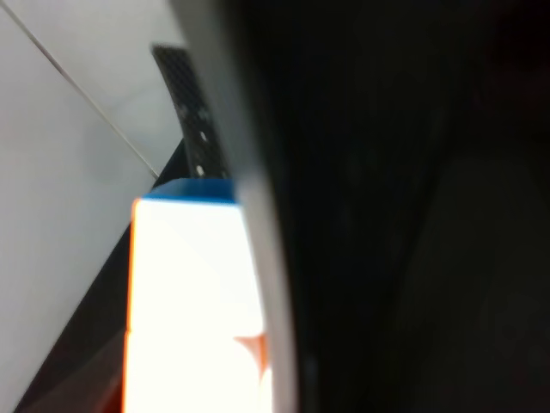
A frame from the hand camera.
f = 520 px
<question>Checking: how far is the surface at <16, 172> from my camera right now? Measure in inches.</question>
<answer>Roughly 19.1 in from the viewpoint.</answer>
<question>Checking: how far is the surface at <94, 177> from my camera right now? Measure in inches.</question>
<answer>Roughly 21.6 in from the viewpoint.</answer>
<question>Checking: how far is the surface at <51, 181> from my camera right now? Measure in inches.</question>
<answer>Roughly 20.1 in from the viewpoint.</answer>
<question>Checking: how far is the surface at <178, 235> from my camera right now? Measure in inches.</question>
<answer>Roughly 3.4 in from the viewpoint.</answer>
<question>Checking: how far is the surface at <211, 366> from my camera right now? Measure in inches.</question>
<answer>Roughly 3.2 in from the viewpoint.</answer>
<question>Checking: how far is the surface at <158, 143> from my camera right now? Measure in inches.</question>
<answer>Roughly 24.6 in from the viewpoint.</answer>
